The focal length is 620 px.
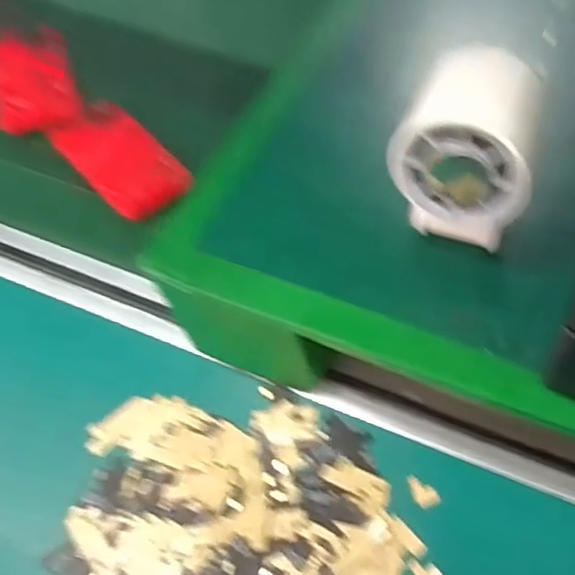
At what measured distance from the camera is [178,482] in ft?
1.30

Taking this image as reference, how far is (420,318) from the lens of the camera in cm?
32.4

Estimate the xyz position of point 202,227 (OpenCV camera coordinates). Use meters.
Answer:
(-0.043, -0.031, 0.374)

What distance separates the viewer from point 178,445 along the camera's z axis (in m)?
0.41

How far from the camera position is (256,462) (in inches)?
15.60

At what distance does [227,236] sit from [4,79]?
342 mm

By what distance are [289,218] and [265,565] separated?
20.4cm

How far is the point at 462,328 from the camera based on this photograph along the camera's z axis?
31.7 cm

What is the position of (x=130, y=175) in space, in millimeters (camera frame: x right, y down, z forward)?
(-115, -83, 532)

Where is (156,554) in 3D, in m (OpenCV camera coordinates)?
(-0.074, 0.161, 0.375)

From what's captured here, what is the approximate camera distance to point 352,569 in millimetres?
351

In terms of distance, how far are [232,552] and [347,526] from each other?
6.9cm

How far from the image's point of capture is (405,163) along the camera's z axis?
0.954 feet

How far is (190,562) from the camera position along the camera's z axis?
0.37 metres

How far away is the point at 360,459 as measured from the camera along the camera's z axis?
1.281 ft
